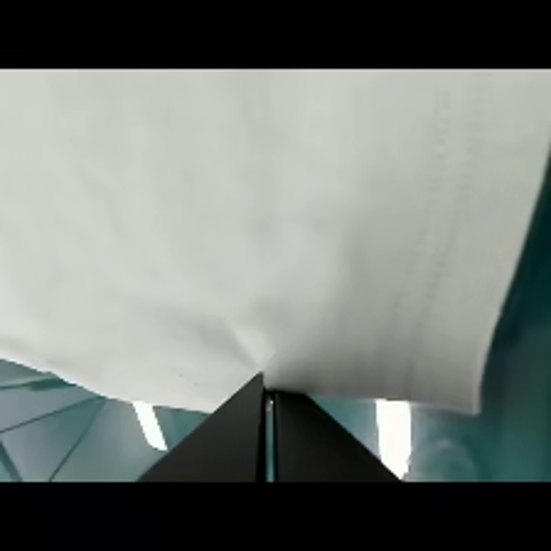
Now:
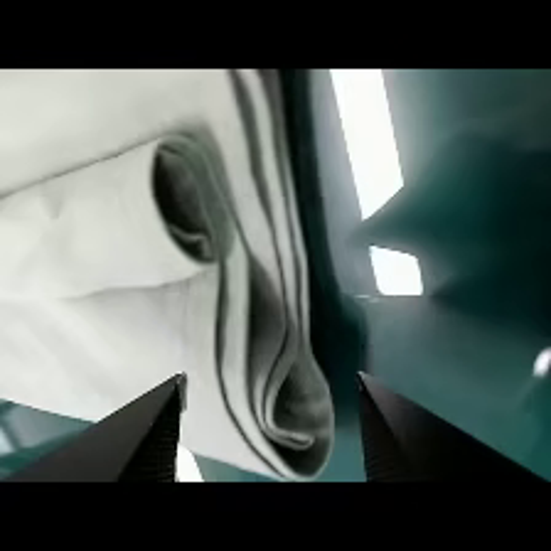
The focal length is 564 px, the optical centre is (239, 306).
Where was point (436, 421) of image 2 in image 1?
on the gripper
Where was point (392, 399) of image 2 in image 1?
on the gripper
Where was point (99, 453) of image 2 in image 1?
on the gripper
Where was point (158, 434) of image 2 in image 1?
on the gripper
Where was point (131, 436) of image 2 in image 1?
on the gripper
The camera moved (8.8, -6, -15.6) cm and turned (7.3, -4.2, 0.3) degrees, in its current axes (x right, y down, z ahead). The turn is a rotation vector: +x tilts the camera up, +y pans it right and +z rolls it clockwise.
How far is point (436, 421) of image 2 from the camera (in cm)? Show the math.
In image 1: it moves with the camera, so can't triangulate
Depth ≈ 13.5 cm
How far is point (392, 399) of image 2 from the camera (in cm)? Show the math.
In image 1: it moves with the camera, so can't triangulate
Depth ≈ 15.0 cm
